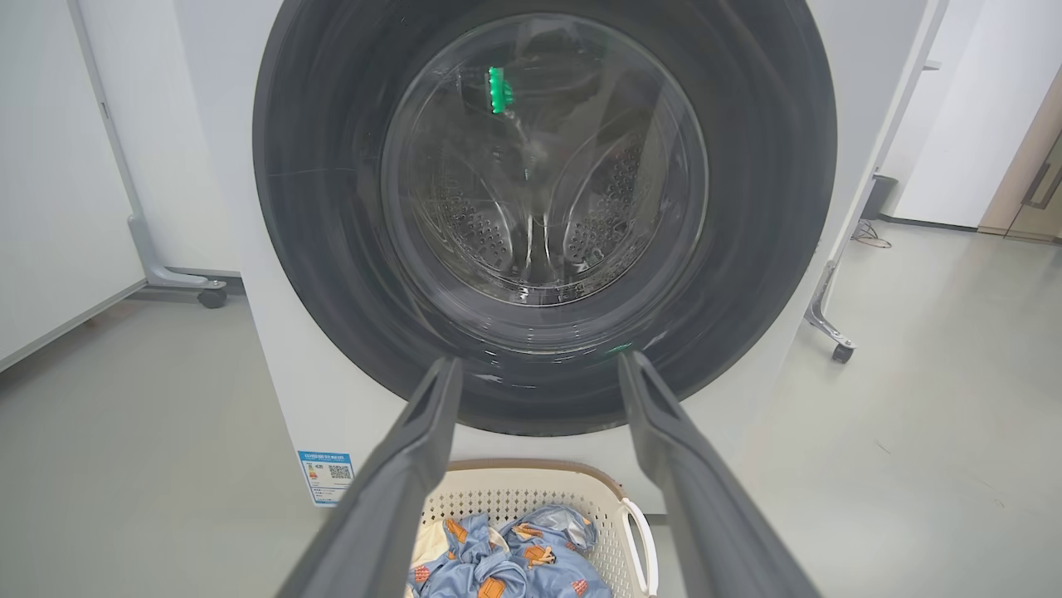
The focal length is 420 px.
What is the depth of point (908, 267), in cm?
185.8
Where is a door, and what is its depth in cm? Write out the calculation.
Pixel: (333, 250)
Endpoints: (264, 218), (825, 218)
Span in pixels = 825 - 264 = 561 px
Actual span ≈ 45.7 cm
Depth = focal length * actual span / span in pixels = 420 * 45.7 / 561 = 34.2 cm
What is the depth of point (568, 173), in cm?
41.0
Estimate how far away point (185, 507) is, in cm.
56.4
